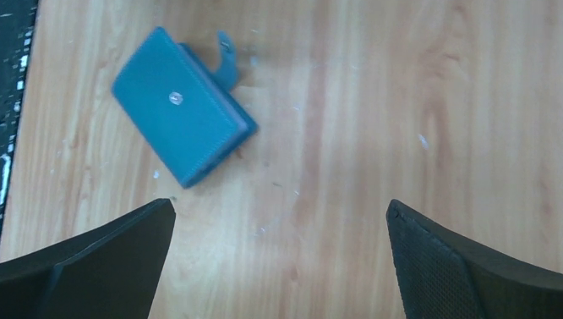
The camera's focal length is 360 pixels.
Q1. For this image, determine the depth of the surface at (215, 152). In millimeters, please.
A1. Somewhere near 265 millimeters.

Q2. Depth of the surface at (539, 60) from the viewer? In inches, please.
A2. It's 10.8 inches away.

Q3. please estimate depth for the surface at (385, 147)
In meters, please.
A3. Roughly 0.284 meters.

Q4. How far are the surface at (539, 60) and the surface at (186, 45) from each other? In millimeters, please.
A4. Somewhere around 286 millimeters.

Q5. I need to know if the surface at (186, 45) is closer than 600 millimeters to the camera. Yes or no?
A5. Yes

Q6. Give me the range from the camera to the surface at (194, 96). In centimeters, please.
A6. Somewhere near 26.7 centimeters.

